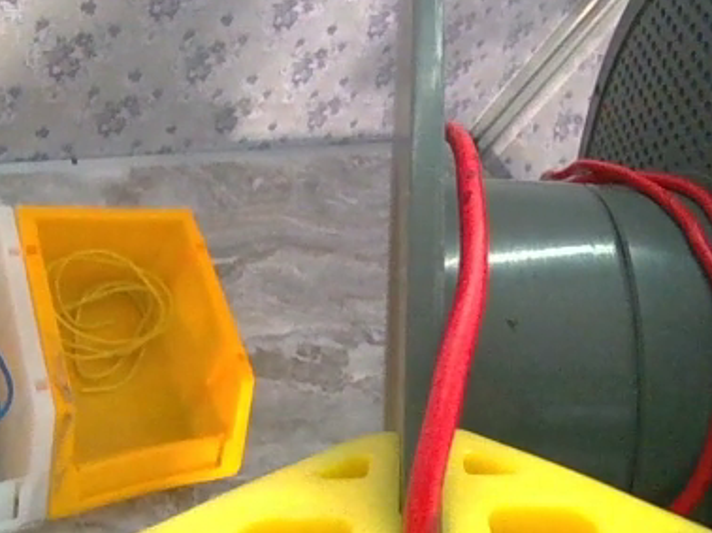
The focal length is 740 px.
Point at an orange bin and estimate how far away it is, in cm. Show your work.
Pixel: (164, 430)
Opposite edges: (125, 209), (156, 490)
Apparent size = sqrt((156 - 125)**2 + (490 - 209)**2) = 283 px
Real size ~ 18.3 cm
Distance from the camera = focal length * real size / apparent size = 740 * 18.3 / 283 = 47.9 cm
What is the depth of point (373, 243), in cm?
75.3
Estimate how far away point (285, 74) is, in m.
0.707
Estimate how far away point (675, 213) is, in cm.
13.4
